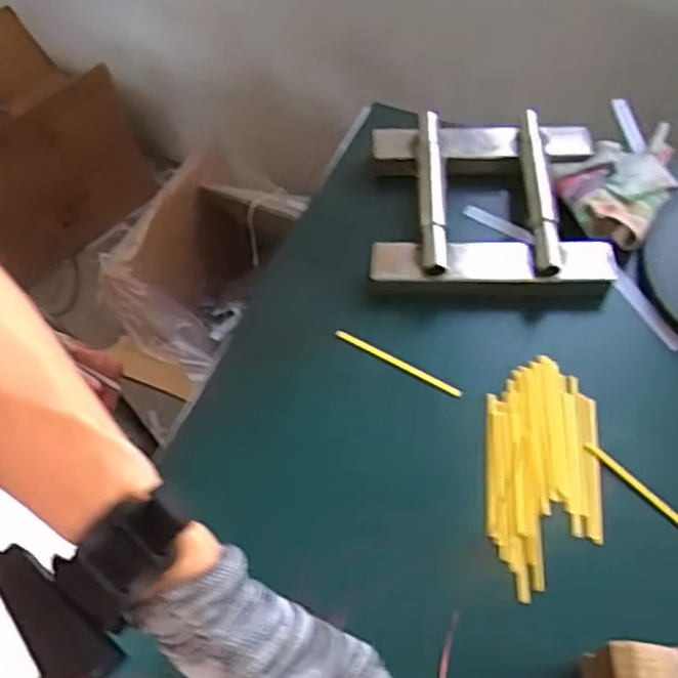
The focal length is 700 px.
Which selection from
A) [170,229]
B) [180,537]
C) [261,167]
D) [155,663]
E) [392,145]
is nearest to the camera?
[180,537]

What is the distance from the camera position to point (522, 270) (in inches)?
22.30

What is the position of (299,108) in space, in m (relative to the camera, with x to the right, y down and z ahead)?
(-0.084, -0.491, 1.482)

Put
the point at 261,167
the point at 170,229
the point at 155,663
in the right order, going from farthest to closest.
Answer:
1. the point at 261,167
2. the point at 170,229
3. the point at 155,663

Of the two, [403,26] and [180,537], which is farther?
[403,26]

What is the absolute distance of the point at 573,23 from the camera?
124.0cm

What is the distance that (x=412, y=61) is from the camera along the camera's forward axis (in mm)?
1374

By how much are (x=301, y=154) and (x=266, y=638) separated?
1.403m

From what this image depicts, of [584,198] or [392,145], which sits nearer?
[584,198]

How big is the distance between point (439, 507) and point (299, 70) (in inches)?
45.47

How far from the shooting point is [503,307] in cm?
59.7

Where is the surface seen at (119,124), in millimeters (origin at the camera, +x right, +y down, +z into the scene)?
(-432, -422, 1369)

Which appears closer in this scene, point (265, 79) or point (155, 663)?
point (155, 663)

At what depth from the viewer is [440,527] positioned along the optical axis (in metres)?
0.468

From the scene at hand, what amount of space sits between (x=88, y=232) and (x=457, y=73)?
82.6cm

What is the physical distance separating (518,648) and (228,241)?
833 mm

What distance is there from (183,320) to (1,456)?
820 millimetres

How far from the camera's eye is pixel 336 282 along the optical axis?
0.584 meters

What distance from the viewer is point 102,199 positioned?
1.437 m

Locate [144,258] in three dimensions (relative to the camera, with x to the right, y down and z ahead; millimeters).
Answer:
(-310, -128, 1113)

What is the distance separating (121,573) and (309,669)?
0.285 feet

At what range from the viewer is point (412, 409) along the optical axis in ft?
1.726

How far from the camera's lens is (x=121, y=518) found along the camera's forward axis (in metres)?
0.283
